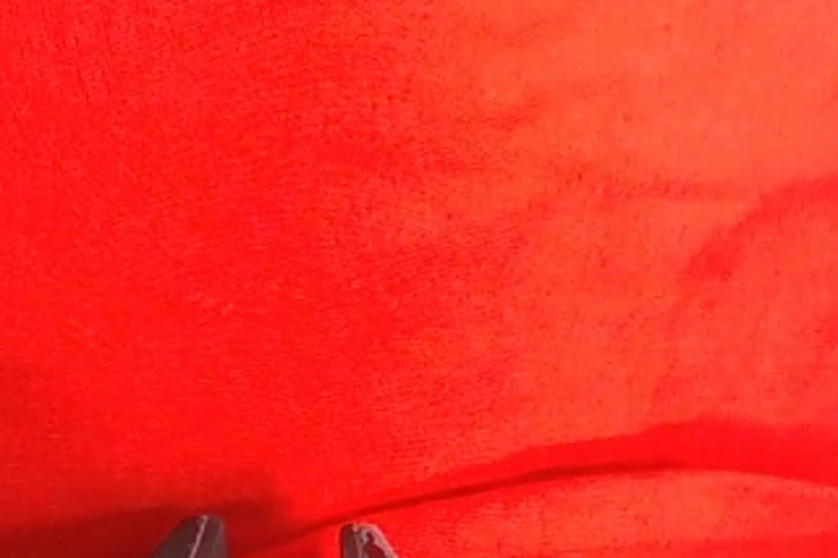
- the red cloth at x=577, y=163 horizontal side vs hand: Right
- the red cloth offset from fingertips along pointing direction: 6.8 cm
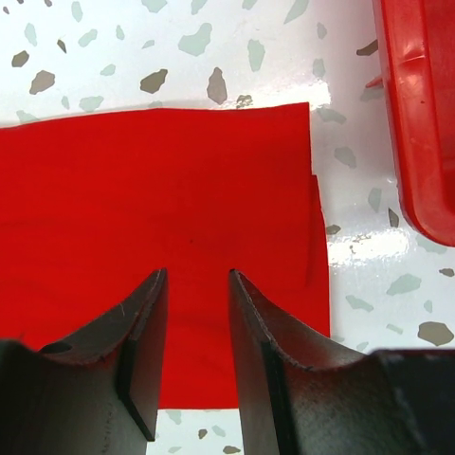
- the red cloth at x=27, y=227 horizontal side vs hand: Left
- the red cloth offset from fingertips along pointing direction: 9.0 cm
